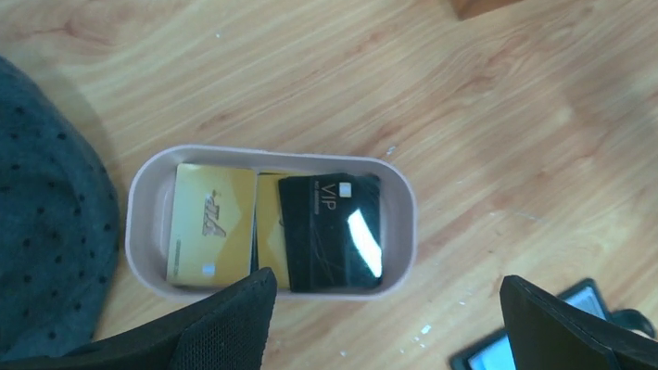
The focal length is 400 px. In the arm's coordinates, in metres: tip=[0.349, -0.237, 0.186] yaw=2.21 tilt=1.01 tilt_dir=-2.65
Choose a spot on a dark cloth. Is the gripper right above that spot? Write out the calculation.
Dark cloth: pixel (54, 205)
Where the gripper would land: (342, 275)
Error right in the image: about -0.187 m
Error up in the image: about 0.040 m
Image right, in the arm's axes = (cos(yaw), sin(yaw)) = (cos(2.21), sin(2.21)) = (-0.597, 0.803)
Image up, in the arm's axes = (-sin(yaw), cos(yaw)) = (-0.803, -0.597)
Move = error right * image right + error up * image up = -0.187 * (-0.597, 0.803) + 0.040 * (-0.803, -0.597) = (0.080, -0.174) m
Target = tip + move = (0.349, -0.237) + (0.080, -0.174) = (0.429, -0.411) m
Length of the move = sqrt(0.080^2 + (-0.174)^2) = 0.192 m
Lined up (within 0.02 m)? 0.192 >= 0.02, so no
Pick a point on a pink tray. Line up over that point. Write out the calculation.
Pink tray: pixel (149, 216)
Where the gripper would land: (342, 275)
Error right in the image: about -0.136 m
Error up in the image: about 0.038 m
Image right, in the arm's axes = (cos(yaw), sin(yaw)) = (cos(2.21), sin(2.21)) = (-0.597, 0.803)
Image up, in the arm's axes = (-sin(yaw), cos(yaw)) = (-0.803, -0.597)
Move = error right * image right + error up * image up = -0.136 * (-0.597, 0.803) + 0.038 * (-0.803, -0.597) = (0.051, -0.132) m
Target = tip + move = (0.349, -0.237) + (0.051, -0.132) = (0.400, -0.369) m
Length of the move = sqrt(0.051^2 + (-0.132)^2) = 0.142 m
Already lined up (within 0.02 m)? 0.142 >= 0.02, so no
